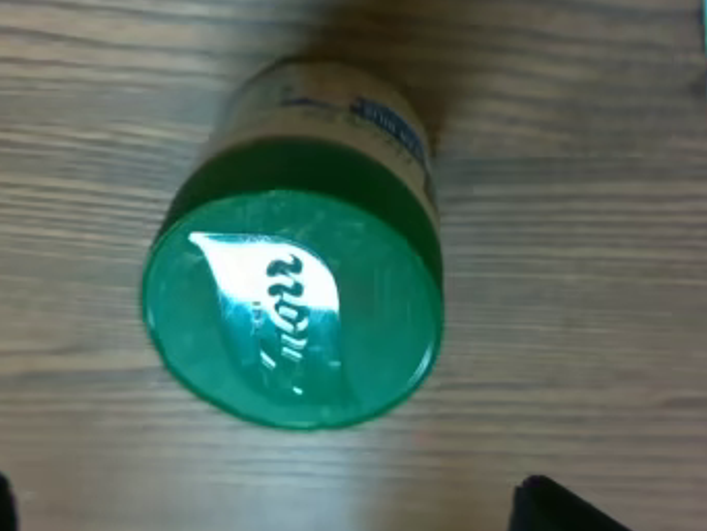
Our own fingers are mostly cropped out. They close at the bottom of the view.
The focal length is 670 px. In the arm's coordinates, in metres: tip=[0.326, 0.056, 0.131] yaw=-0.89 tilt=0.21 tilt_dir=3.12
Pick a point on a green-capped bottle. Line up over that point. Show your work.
Green-capped bottle: at (290, 284)
Spot straight below the gripper: (303, 294)
Error right in the image ≈ -0.003 m
Error up in the image ≈ 0.003 m
Image right, in the arm's axes = (cos(yaw), sin(yaw)) = (cos(-0.89), sin(-0.89)) = (0.629, -0.777)
Image up, in the arm's axes = (-sin(yaw), cos(yaw)) = (0.777, 0.629)
Move = error right × image right + error up × image up = -0.003 × (0.629, -0.777) + 0.003 × (0.777, 0.629) = (0.000, 0.004) m
Target = tip + move = (0.326, 0.056) + (0.000, 0.004) = (0.326, 0.060) m
Distance to move = √(0.000² + 0.004²) = 0.004 m
Already lined up (within 0.02 m)? 0.004 < 0.02, so yes
